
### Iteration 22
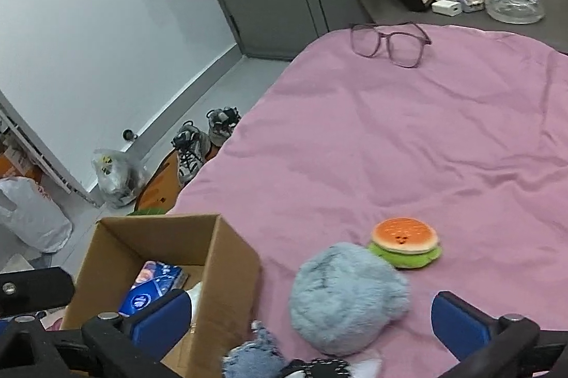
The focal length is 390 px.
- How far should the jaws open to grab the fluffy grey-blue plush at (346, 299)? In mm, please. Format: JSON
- {"value_mm": 88}

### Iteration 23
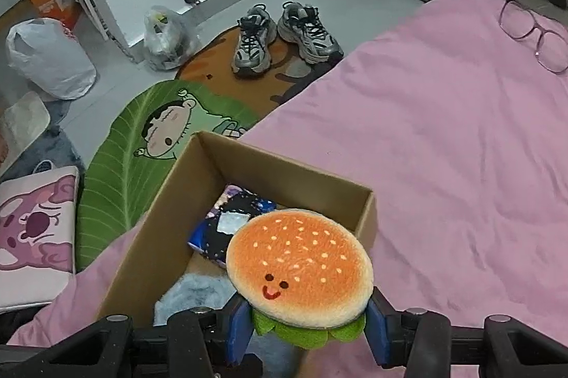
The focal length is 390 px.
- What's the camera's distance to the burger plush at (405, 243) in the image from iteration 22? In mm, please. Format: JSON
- {"value_mm": 325}
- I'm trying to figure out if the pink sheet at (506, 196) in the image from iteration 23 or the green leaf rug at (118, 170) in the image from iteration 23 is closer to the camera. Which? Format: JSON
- {"value": "pink sheet"}
